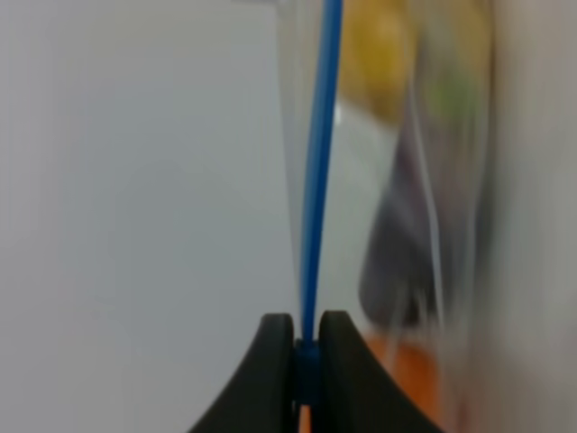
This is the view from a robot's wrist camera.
- Tell me the distance between the camera and the surface at (72, 188).
- around 399 mm
- How far does the surface at (190, 133) lie from the point of view of this shot?
- around 400 mm
- distance the surface at (135, 20) and the surface at (190, 133)
- around 94 mm
- So how far is the surface at (60, 231) from the surface at (242, 18)?
- around 203 mm
- Depth to the surface at (60, 231), please.
- around 396 mm
- Could you work out the distance between the surface at (72, 188) and the surface at (147, 125)?
- around 70 mm
- What depth does the camera see the surface at (147, 125) at?
- around 402 mm
